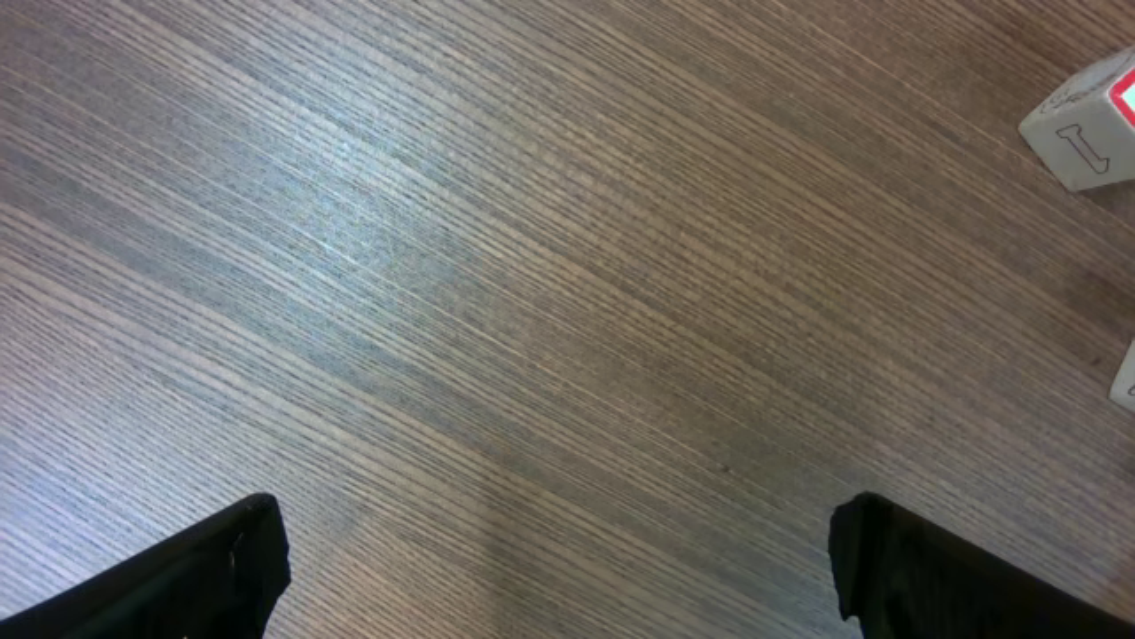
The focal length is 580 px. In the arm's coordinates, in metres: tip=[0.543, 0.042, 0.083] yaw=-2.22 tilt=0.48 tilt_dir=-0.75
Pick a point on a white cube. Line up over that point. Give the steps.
White cube: at (1077, 130)
Where the gripper would land: (552, 429)
Gap right in the image: about 0.162 m
Gap up in the image: about 0.096 m
Image right, in the arm's axes = (cos(yaw), sin(yaw)) = (cos(-2.22), sin(-2.22)) = (-0.605, -0.797)
Image up, in the arm's axes = (-sin(yaw), cos(yaw)) = (0.797, -0.605)
Move = gap right * image right + gap up * image up = 0.162 * (-0.605, -0.797) + 0.096 * (0.797, -0.605) = (-0.021, -0.187) m
Target = tip + move = (0.543, 0.042) + (-0.021, -0.187) = (0.522, -0.145) m
Length of the move = sqrt((-0.021)^2 + (-0.187)^2) = 0.188 m
Already lined up (within 0.02 m)? 0.188 >= 0.02, so no
